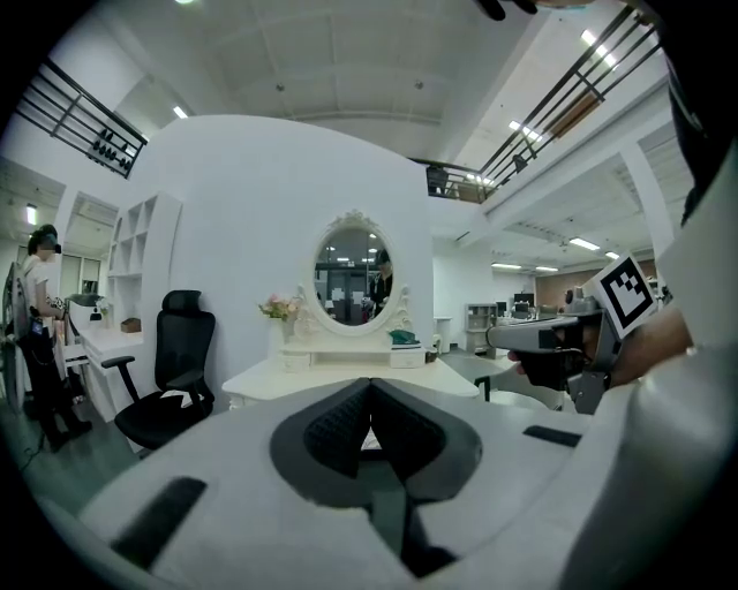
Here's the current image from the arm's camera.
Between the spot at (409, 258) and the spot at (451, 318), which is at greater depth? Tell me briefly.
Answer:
The spot at (451, 318), it's more distant.
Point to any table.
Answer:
(278, 375)
